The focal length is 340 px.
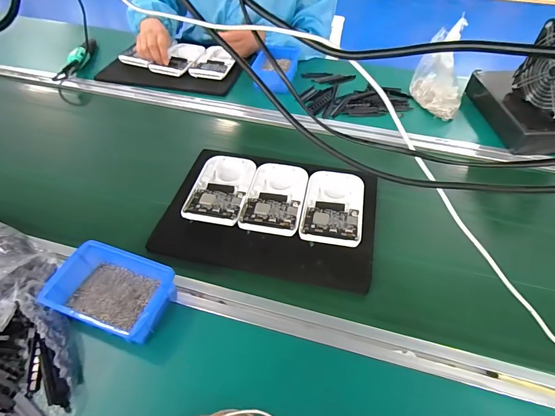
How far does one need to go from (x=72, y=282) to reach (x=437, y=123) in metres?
0.757

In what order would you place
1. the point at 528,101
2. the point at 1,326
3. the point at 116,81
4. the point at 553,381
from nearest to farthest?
the point at 553,381, the point at 1,326, the point at 528,101, the point at 116,81

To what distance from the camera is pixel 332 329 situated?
0.477 metres

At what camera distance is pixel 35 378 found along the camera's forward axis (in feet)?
1.410

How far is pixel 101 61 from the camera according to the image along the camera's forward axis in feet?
3.175

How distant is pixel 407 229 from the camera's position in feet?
1.777

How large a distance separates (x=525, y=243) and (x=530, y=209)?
2.80 inches

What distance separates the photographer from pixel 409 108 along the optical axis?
798 mm

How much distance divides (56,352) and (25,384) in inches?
2.11

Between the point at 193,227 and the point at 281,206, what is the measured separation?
0.146 m

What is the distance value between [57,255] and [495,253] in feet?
2.241

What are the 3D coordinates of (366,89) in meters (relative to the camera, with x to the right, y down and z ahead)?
(0.222, -0.293, 0.849)

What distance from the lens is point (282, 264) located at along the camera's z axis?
1.768ft

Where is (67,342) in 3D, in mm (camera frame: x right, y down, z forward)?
(-261, 168, 436)

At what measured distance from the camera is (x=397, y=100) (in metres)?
0.817

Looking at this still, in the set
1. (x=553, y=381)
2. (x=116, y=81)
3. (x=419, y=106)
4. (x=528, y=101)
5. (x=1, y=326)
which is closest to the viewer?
(x=553, y=381)

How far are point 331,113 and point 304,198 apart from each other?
28.3cm

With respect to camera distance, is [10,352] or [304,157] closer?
[10,352]

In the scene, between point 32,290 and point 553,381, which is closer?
point 553,381

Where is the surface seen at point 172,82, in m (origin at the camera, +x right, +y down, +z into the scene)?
(-0.264, -0.318, 0.878)

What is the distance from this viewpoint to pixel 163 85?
34.48 inches

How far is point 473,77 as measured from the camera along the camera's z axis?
0.808 m
